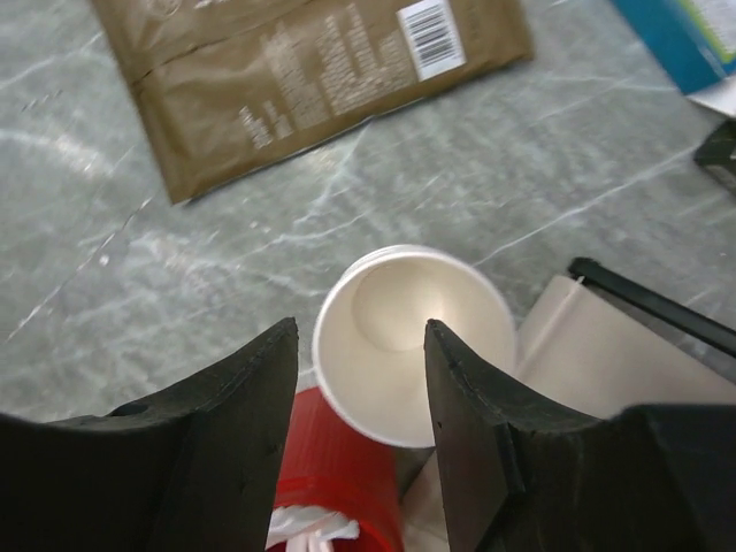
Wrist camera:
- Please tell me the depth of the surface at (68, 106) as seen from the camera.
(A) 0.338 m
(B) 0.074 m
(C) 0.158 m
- (A) 0.338 m
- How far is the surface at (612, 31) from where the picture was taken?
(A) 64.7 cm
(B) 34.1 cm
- (B) 34.1 cm
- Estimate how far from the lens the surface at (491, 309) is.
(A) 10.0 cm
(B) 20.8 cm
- (B) 20.8 cm
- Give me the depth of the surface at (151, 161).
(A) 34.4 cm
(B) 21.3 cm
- (A) 34.4 cm
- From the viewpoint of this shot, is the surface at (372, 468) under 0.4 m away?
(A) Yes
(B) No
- (A) Yes
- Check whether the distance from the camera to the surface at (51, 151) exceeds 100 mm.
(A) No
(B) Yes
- (B) Yes
